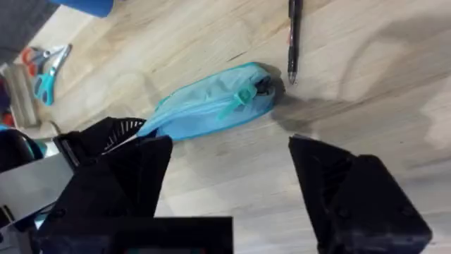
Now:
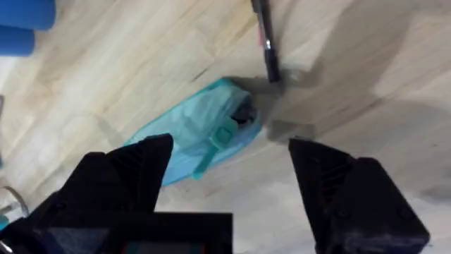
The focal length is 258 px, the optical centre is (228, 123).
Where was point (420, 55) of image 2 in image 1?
[402, 71]
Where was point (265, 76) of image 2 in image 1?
[285, 66]
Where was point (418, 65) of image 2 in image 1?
[400, 78]
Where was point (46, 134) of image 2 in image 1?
[98, 83]
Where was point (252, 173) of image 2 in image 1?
[258, 143]
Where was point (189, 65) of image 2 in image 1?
[229, 48]
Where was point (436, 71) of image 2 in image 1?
[411, 85]
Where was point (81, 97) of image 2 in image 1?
[137, 57]
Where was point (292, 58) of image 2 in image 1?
[309, 57]
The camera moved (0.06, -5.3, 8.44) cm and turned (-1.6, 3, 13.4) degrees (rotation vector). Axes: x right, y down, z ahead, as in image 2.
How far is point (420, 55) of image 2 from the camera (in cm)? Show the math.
Match in image 1: (402, 71)
Lens distortion: small
Corrected for the turn = (402, 71) rotated by (1.6, -3, -13.4) degrees = (367, 29)
Parallax in x = 367 - 420 = -53 px
Pixels from centre = 367 - 228 = 139 px
Depth = (focal length * move right - pixels from centre * move ahead) / parallax = (258 * 0.06 - 139 * 8.44) / (-53) = (15.48 - 1173.16) / (-53) = -1157.68 / (-53) = 21.8 cm
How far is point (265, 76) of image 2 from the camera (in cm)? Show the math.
Match in image 1: (285, 66)
Lens distortion: small
Corrected for the turn = (285, 66) rotated by (1.6, -3, -13.4) degrees = (256, 49)
Parallax in y = 49 - 76 = -27 px
Pixels from centre = 49 - 123 = -74 px
Depth = (focal length * move down - pixels from centre * move ahead) / parallax = (258 * (-5.3) - (-74) * 8.44) / (-27) = (-1367.4 - (-624.56)) / (-27) = -742.84 / (-27) = 27.5 cm
